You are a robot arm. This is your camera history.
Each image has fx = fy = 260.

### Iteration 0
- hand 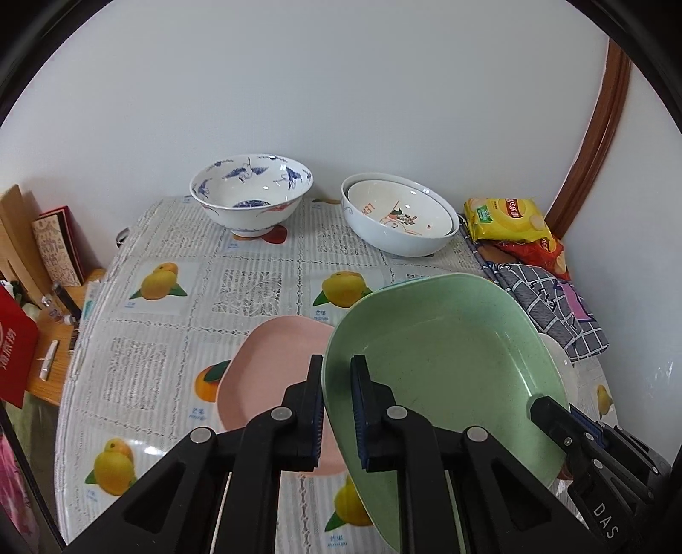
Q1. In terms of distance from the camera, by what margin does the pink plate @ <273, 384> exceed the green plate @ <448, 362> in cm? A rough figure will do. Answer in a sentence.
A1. Relative to the green plate @ <448, 362>, the pink plate @ <273, 384> is further back by 9 cm.

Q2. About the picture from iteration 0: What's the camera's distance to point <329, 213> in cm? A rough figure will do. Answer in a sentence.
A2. The z-distance from the camera to point <329, 213> is 44 cm.

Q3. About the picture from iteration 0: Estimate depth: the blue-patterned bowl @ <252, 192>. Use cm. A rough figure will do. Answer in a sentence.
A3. The blue-patterned bowl @ <252, 192> appears at a camera distance of 40 cm.


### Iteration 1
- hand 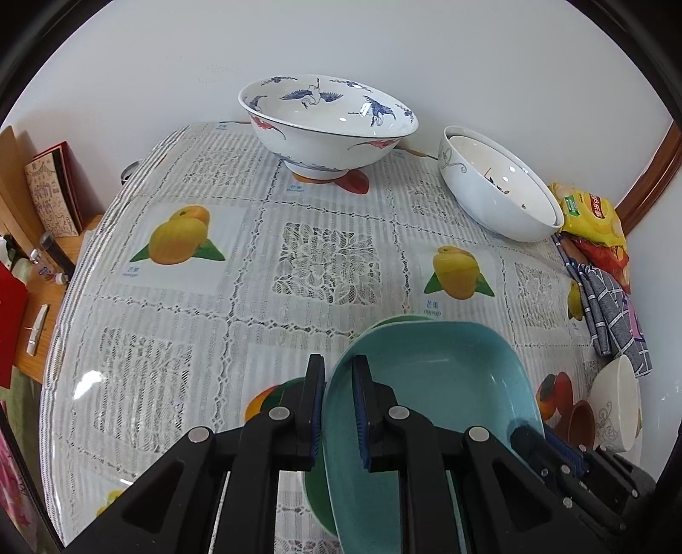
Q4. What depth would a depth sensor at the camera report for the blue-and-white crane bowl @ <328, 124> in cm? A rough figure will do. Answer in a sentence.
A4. From where the picture was taken, the blue-and-white crane bowl @ <328, 124> is about 28 cm away.

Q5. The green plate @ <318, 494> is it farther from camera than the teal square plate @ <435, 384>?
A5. No.


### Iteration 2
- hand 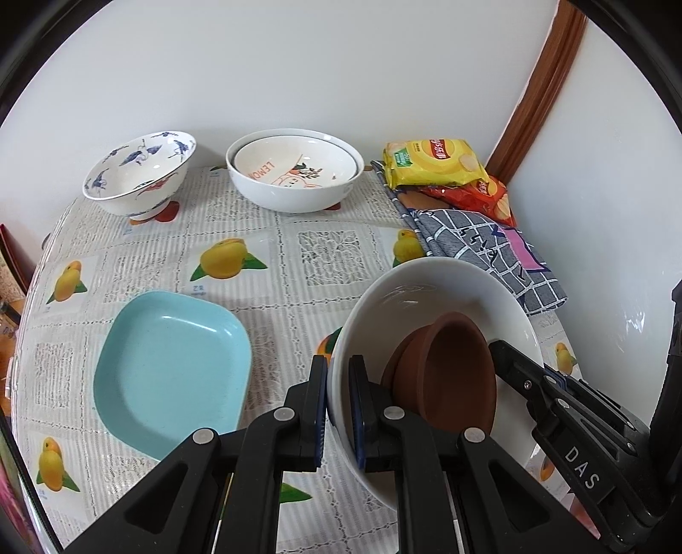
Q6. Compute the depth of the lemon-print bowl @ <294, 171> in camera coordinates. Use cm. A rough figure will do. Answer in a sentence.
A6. The lemon-print bowl @ <294, 171> is at a depth of 39 cm.

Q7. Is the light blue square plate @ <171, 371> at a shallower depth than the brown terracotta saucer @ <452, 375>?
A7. No.

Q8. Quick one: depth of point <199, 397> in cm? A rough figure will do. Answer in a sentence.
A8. Judging by eye, point <199, 397> is 19 cm from the camera.

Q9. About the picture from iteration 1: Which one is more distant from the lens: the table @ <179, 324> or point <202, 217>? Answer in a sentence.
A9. Out of the table @ <179, 324> and point <202, 217>, the one further from the camera is point <202, 217>.

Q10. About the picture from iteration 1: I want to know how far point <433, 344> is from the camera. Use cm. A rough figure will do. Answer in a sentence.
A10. Point <433, 344> appears at a camera distance of 15 cm.

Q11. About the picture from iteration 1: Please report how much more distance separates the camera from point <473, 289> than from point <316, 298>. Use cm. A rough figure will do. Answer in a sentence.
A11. Point <473, 289> is more remote from the camera than point <316, 298> by 3 cm.

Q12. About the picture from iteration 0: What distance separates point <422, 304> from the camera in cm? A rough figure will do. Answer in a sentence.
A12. The estimated depth of point <422, 304> from the camera is 16 cm.

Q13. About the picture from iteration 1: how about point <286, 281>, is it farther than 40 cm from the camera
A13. No.

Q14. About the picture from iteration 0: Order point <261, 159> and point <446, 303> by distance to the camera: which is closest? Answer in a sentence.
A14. Point <261, 159> and point <446, 303> differ in depth, and the closer of them is point <446, 303>.

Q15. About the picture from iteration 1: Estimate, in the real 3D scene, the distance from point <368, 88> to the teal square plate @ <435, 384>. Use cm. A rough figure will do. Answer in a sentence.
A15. Measured point to point, point <368, 88> and the teal square plate @ <435, 384> are 33 cm apart.

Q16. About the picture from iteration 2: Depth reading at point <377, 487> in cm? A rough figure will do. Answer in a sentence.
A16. The camera is separated from point <377, 487> by 7 cm.

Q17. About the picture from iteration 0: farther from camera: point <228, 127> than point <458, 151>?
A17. No.

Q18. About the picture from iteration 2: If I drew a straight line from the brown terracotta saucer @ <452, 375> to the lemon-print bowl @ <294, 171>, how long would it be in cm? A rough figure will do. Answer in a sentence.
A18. From the brown terracotta saucer @ <452, 375> to the lemon-print bowl @ <294, 171> it is 38 cm.

